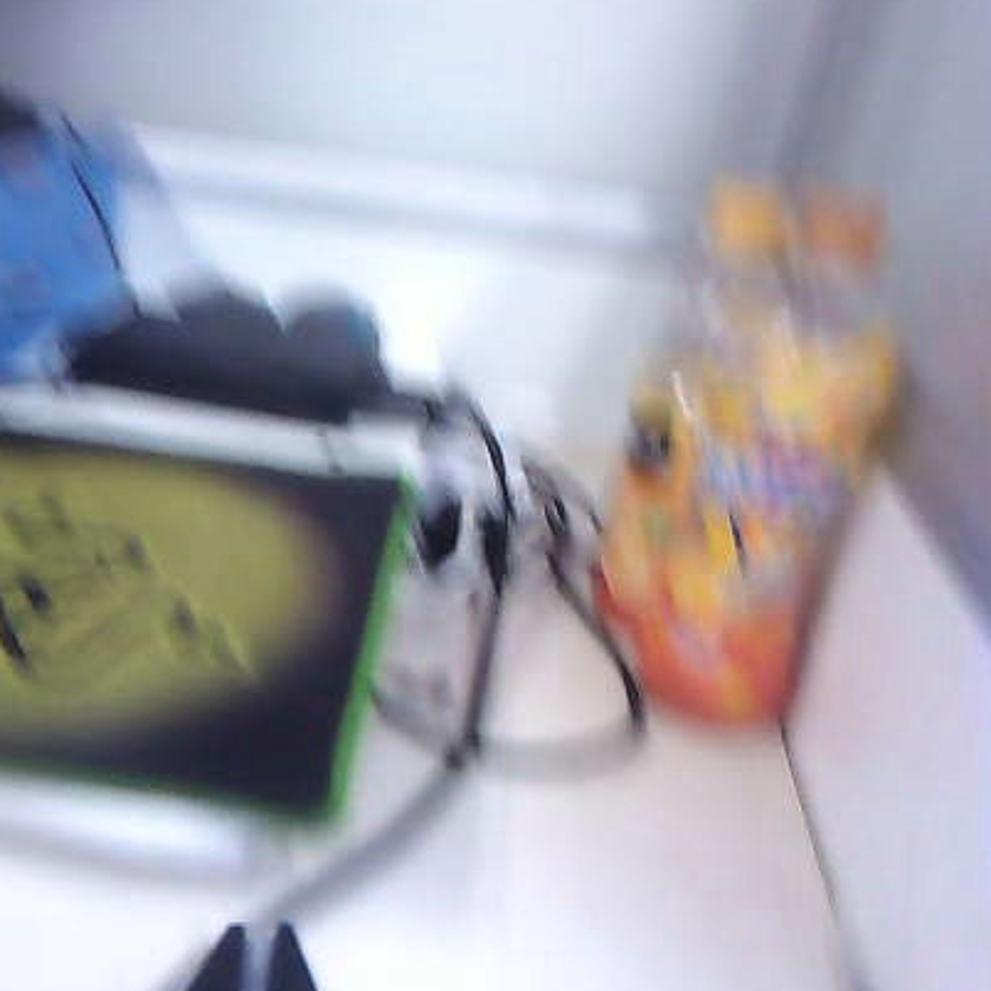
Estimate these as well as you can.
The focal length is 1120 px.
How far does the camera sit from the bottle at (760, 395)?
41.6 cm.
